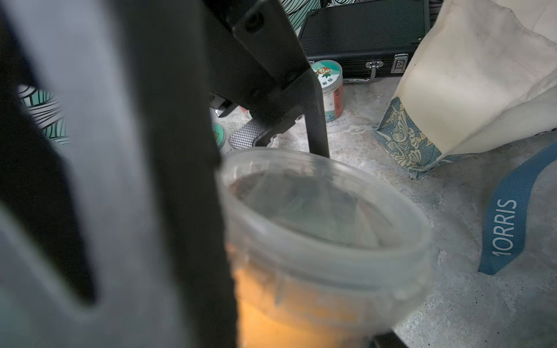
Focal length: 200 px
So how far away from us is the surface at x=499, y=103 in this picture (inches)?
Maybe 7.3 inches.
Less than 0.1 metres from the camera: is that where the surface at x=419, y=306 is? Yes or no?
No
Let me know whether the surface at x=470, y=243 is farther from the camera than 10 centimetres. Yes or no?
Yes
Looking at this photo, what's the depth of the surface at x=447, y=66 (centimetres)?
The camera is 21.6 centimetres from the surface at x=447, y=66.
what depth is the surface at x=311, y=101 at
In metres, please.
0.118 metres from the camera.
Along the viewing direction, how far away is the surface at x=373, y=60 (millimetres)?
429 millimetres.
